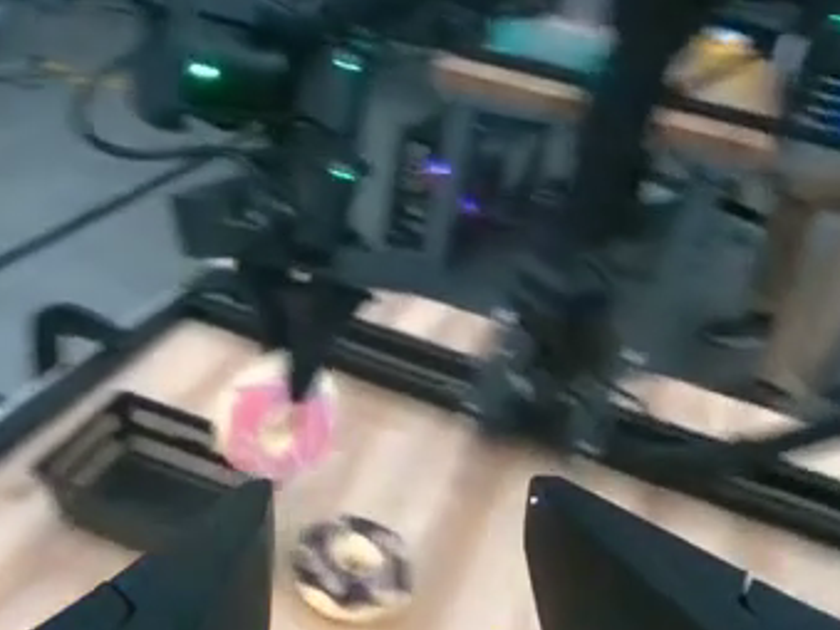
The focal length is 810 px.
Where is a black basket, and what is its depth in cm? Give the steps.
Location: (137, 474)
Edge pixels: (74, 524), (203, 419)
Apparent size = √((203 − 74)² + (524 − 419)²) = 166 px
True size ≈ 12.4 cm
Depth = focal length × true size ÷ apparent size = 810 × 12.4 ÷ 166 = 60.5 cm
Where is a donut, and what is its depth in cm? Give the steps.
Location: (350, 561)
Edge pixels: (293, 570), (410, 570)
Apparent size = 410 − 293 = 117 px
True size ≈ 8.0 cm
Depth = focal length × true size ÷ apparent size = 810 × 8.0 ÷ 117 = 55.4 cm
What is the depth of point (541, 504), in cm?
10.2
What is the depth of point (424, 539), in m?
0.618
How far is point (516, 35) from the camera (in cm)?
213.6
